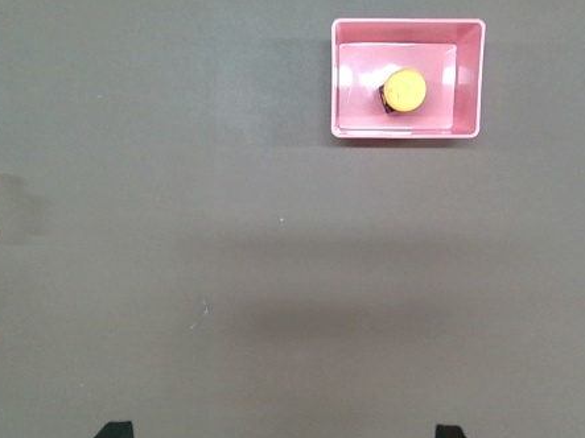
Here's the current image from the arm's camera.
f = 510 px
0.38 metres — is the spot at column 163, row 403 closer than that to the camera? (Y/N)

N

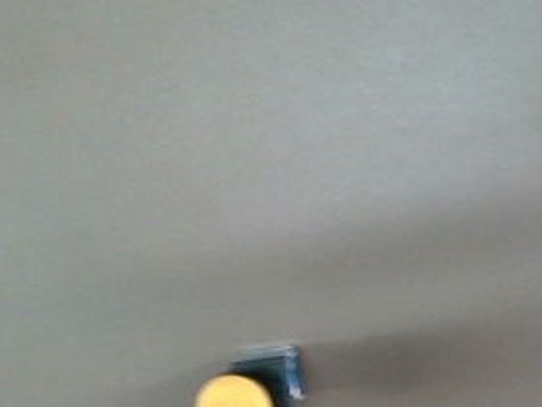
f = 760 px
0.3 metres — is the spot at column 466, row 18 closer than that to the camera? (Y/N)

N

